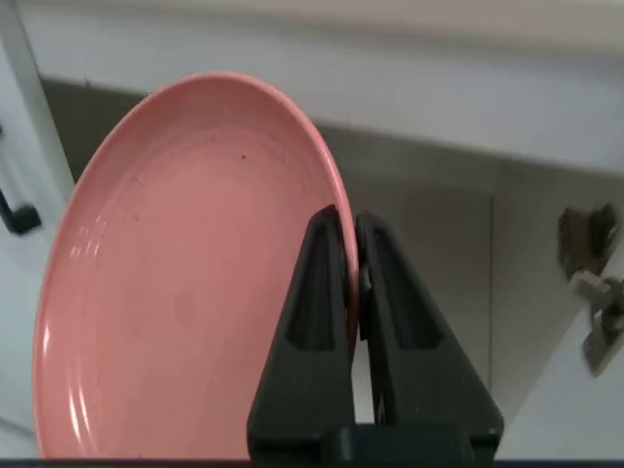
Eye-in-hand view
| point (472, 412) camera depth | 7 cm |
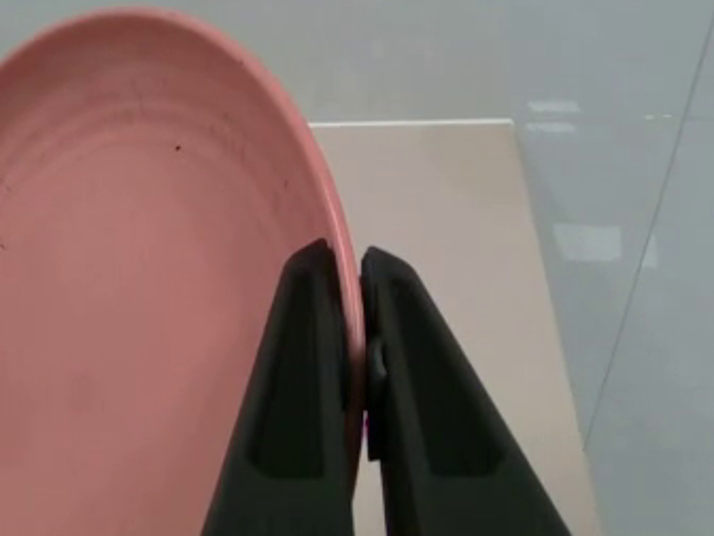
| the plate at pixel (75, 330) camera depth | 17 cm |
